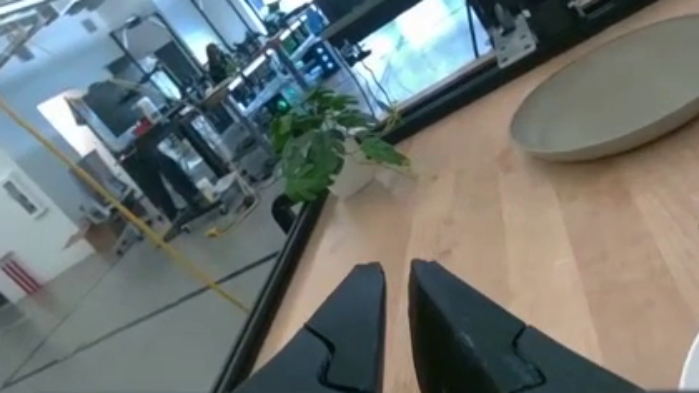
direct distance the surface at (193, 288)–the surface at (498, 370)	304 centimeters
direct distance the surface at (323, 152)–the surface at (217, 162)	330 centimeters
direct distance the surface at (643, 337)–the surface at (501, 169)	24 centimeters
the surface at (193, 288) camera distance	294 centimeters
